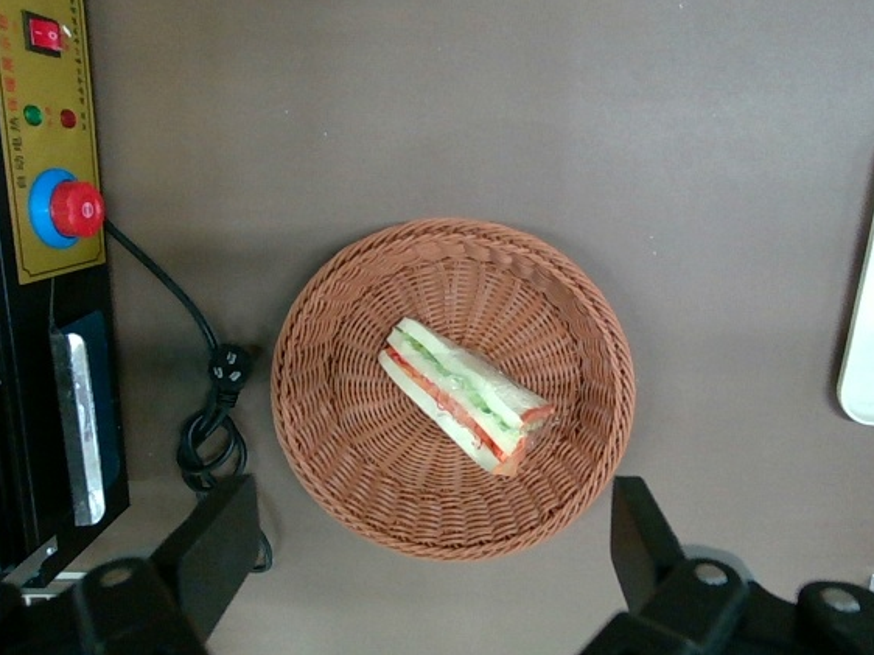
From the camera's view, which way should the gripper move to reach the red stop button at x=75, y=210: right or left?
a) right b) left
b
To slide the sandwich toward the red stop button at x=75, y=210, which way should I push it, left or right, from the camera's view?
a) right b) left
b
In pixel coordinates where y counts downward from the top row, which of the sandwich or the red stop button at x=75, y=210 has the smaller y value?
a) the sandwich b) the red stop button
b
